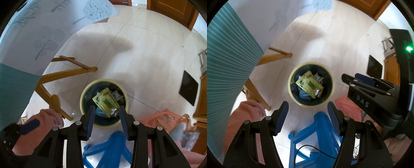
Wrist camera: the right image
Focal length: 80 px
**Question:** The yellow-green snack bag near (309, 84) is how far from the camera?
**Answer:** The depth is 53.0 centimeters.

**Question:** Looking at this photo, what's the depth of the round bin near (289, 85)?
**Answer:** Estimated at 42.8 centimeters.

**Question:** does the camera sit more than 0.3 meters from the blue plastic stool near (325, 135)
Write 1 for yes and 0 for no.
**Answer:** 1

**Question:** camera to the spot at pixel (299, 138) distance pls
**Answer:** Depth: 47.4 centimeters.

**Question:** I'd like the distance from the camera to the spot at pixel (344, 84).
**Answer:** Roughly 71.4 centimeters.

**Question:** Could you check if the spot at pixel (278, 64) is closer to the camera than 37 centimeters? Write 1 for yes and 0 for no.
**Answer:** 0

